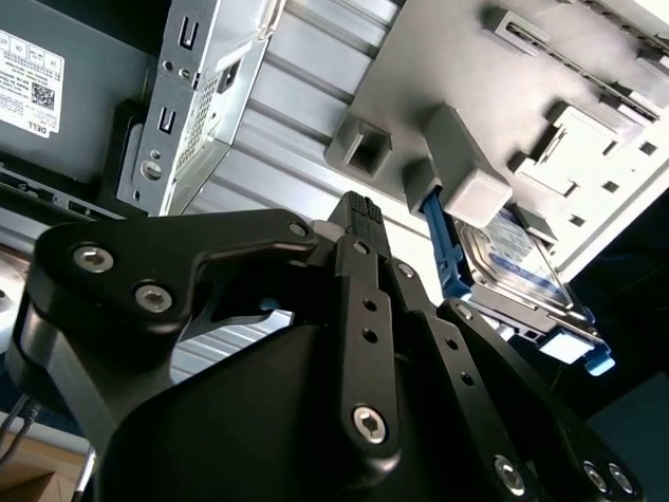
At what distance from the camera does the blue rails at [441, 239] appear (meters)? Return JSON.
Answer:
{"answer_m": 0.290}
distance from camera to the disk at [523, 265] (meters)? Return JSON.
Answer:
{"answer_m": 0.287}
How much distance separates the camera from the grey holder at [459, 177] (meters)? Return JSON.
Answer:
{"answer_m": 0.226}
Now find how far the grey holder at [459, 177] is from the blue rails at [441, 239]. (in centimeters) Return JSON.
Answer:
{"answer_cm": 7.2}
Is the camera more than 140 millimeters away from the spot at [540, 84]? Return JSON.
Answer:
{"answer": true}
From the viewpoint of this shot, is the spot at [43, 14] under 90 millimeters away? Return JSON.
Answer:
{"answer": false}
